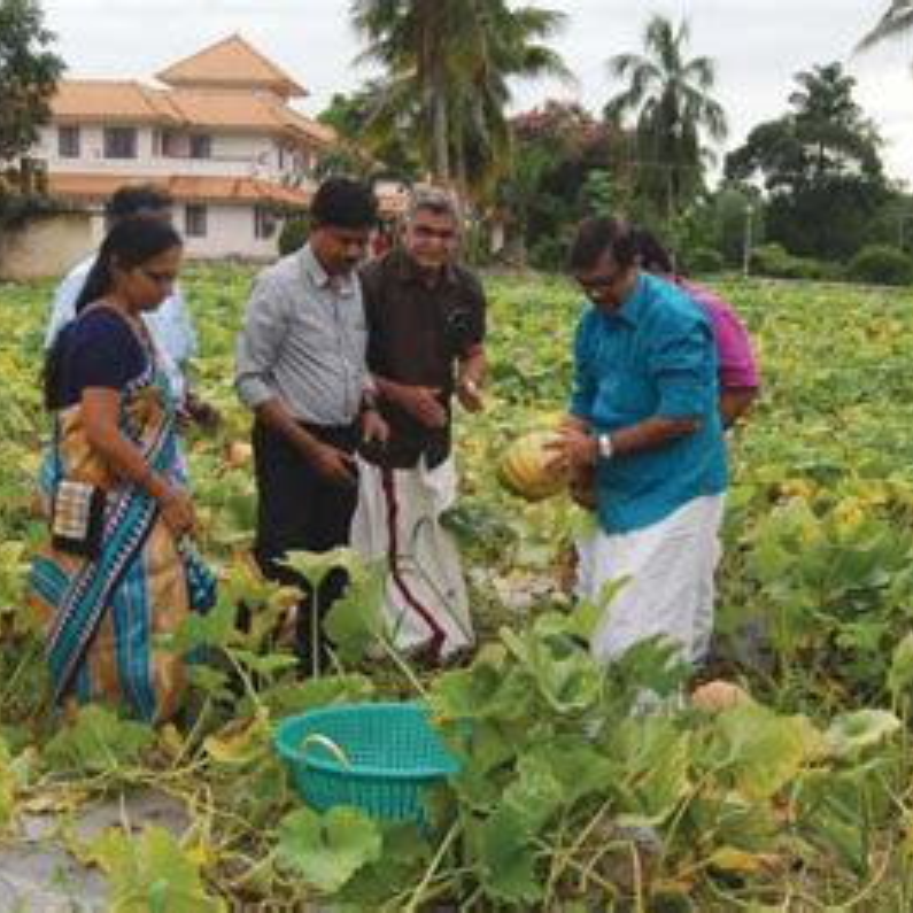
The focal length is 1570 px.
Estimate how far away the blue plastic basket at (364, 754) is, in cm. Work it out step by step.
Endpoints: (276, 756), (455, 757)
Real span ≈ 35.2 cm
Span in the image = √((455 − 276)² + (757 − 756)²) = 179 px
Distance = focal length × real span / span in the image = 1570 × 35.2 / 179 = 308.7 cm
